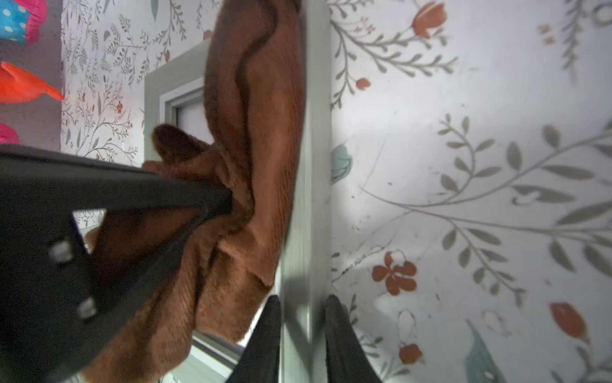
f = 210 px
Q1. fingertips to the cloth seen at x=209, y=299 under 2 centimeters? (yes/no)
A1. No.

